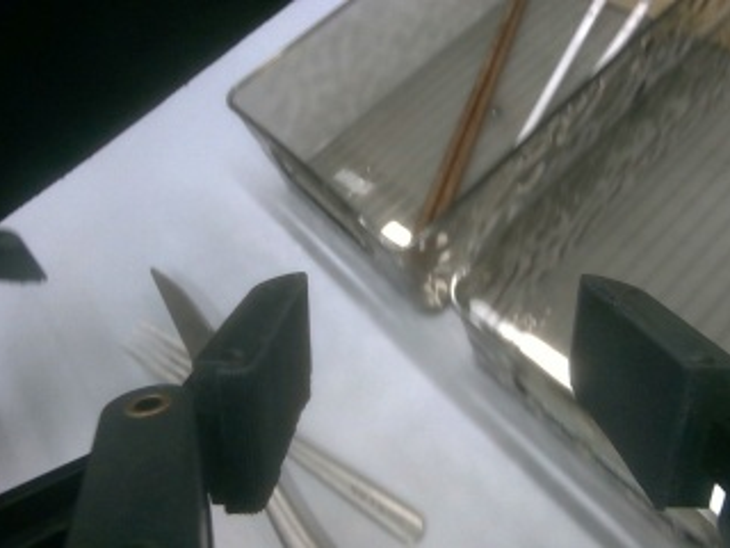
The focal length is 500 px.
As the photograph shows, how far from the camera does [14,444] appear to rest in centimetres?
30.9

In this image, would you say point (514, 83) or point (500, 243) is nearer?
point (500, 243)

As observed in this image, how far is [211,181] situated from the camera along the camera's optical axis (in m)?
0.365

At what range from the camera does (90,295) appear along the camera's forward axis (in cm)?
34.6

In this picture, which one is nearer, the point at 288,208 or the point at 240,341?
the point at 240,341

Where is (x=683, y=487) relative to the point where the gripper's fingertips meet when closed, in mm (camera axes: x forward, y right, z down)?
(-43, 30, 25)

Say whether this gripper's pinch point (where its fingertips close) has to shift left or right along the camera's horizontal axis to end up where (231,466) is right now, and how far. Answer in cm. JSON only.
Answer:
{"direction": "left", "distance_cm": 3.4}

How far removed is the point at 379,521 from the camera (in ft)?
0.750

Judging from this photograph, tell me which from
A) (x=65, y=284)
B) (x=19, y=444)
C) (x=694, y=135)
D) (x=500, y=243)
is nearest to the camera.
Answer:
(x=500, y=243)

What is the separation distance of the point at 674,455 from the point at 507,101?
0.956 ft

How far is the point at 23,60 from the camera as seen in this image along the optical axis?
60.8cm

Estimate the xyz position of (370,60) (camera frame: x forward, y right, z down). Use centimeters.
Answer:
(32.7, 0.4, -14.1)

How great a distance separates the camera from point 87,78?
0.666 metres

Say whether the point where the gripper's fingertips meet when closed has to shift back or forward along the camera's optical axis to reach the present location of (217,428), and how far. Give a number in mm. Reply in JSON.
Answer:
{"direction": "back", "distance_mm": 43}

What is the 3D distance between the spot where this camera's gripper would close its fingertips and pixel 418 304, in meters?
0.156

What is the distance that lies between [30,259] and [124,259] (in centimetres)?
14.6

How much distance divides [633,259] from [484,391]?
0.339 ft

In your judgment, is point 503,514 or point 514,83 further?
point 514,83

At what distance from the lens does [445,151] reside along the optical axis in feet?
1.031

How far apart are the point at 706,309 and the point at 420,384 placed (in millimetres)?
143

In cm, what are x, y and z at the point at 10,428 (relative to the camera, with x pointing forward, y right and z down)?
(31.5, -21.6, 9.4)

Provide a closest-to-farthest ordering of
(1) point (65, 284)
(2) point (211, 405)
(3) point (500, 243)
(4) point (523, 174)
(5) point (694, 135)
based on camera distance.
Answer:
1. (2) point (211, 405)
2. (3) point (500, 243)
3. (4) point (523, 174)
4. (5) point (694, 135)
5. (1) point (65, 284)

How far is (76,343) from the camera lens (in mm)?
330

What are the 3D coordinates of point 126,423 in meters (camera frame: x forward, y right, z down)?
(0.064, -0.030, 0.019)

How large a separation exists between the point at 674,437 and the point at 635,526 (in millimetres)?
169

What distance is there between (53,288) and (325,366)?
0.712 feet

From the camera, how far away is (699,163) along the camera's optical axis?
26.0 cm
